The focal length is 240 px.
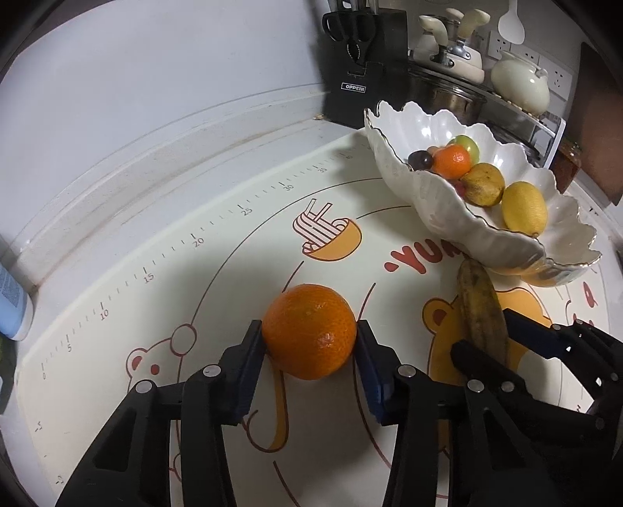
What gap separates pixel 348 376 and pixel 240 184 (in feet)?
0.648

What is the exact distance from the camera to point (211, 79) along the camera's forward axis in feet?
0.684

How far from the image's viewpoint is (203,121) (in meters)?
0.236

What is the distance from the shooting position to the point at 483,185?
18.2cm

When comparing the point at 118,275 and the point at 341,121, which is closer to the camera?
the point at 118,275

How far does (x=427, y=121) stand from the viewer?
249 mm

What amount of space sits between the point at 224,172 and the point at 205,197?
0.161ft

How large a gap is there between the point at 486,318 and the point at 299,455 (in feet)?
0.413

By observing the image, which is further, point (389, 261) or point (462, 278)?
point (389, 261)

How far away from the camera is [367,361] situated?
0.088 m

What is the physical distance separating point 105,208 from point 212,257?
0.163 meters

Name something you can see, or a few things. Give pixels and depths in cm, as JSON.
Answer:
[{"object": "printed mat", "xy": [218, 249], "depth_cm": 17.0}]

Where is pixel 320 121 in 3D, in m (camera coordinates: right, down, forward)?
(0.020, -0.243, 0.354)

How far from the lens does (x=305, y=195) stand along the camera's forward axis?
211 millimetres

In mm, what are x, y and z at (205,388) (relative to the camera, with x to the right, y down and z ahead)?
(-34, 41, 66)

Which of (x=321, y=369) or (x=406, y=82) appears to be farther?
(x=406, y=82)

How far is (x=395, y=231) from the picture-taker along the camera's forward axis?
0.609 feet

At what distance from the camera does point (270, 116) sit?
296 mm
